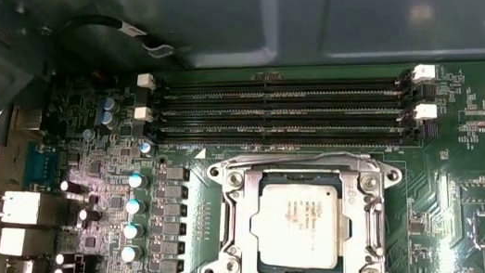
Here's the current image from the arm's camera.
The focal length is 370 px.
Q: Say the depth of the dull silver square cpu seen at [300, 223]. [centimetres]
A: 18.7
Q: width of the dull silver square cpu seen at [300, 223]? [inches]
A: 1.7
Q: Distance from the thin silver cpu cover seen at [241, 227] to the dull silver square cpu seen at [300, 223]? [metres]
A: 0.031
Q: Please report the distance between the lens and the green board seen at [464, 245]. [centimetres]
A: 17.8
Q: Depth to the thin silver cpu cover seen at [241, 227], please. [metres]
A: 0.195
